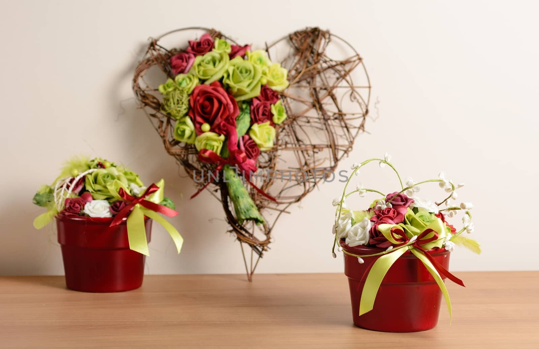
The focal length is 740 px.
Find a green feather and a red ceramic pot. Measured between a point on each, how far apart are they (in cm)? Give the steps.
Green feather: pixel (467, 243), depth ≈ 80.0 cm
Red ceramic pot: pixel (397, 292), depth ≈ 76.7 cm
Gap across the image ≈ 9.4 cm
Depth gap = 80.0 − 76.7 = 3.3 cm
Total distance = √(gap across the image² + depth gap²) = √(9.4² + 3.3²) = 10.0 cm
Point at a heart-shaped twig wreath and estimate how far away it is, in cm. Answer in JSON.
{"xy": [295, 131], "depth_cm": 102.8}
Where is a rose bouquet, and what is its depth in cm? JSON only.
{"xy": [226, 111], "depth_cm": 94.7}
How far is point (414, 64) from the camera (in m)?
1.064
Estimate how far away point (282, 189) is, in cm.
103.4
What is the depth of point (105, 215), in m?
0.907
